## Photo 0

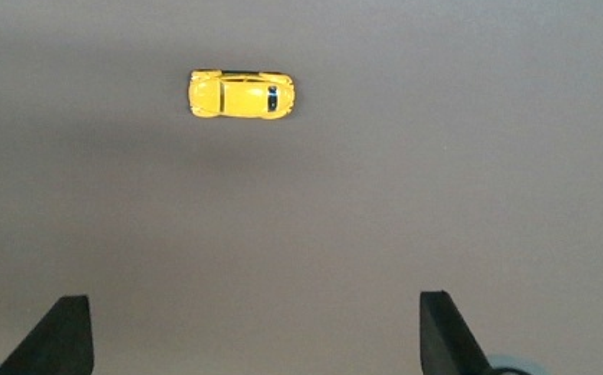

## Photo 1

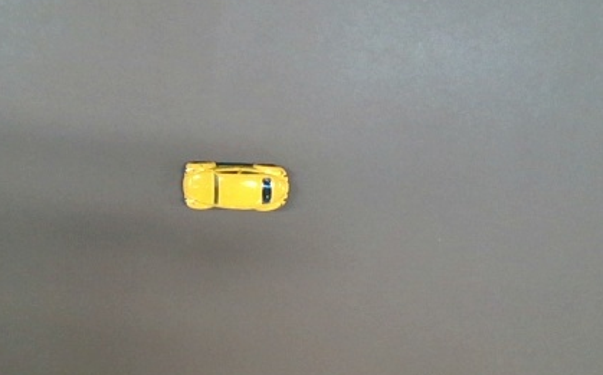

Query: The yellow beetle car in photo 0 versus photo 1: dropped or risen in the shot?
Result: Risen
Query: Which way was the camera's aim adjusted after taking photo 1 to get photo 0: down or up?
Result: Down
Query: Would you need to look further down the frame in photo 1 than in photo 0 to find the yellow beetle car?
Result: Yes
